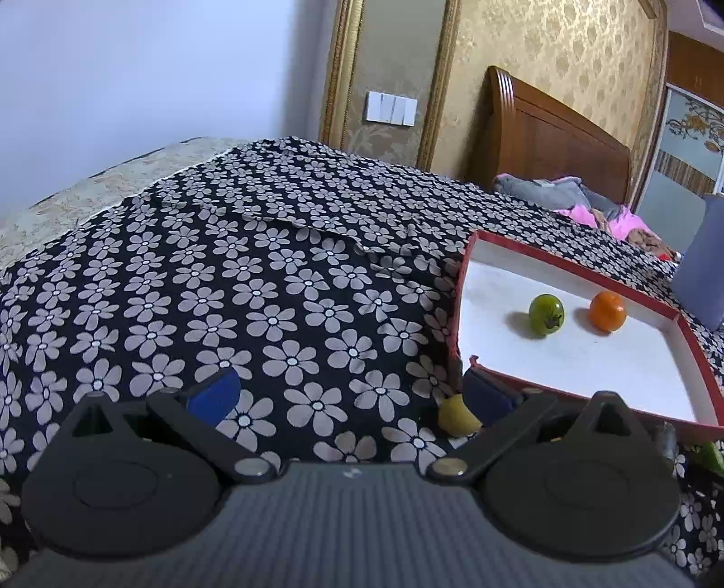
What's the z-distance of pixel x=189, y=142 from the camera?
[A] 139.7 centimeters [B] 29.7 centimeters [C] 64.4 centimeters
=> [C]
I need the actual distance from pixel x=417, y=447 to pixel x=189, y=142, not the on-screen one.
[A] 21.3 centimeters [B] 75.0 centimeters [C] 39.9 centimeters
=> [B]
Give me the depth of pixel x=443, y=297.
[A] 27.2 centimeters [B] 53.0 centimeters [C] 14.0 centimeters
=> [A]
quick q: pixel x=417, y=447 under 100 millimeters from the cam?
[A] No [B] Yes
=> [A]
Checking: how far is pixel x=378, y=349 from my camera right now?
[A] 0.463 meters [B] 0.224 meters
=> [B]
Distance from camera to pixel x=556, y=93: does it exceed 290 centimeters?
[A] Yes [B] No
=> [B]
